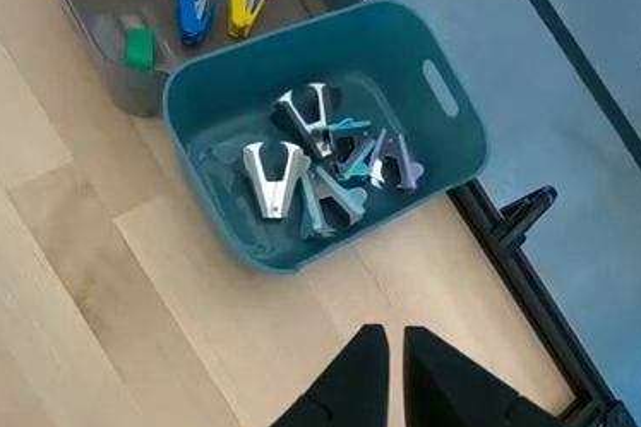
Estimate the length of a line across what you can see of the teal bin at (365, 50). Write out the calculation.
Actual span ≈ 15.4 cm
Edge pixels: (274, 33), (374, 226)
Apparent span = √((374 − 274)² + (226 − 33)²) = 217 px
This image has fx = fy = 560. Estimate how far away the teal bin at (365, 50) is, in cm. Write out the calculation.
Distance from the camera = focal length × actual span ÷ apparent span = 560 × 15.4 ÷ 217 = 39.7 cm
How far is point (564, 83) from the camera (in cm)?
171.4
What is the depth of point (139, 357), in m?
0.366
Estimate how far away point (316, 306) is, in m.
0.414
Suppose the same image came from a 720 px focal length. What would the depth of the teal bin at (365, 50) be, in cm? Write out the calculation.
Distance from the camera = focal length × actual span ÷ apparent span = 720 × 15.4 ÷ 217 = 51.1 cm
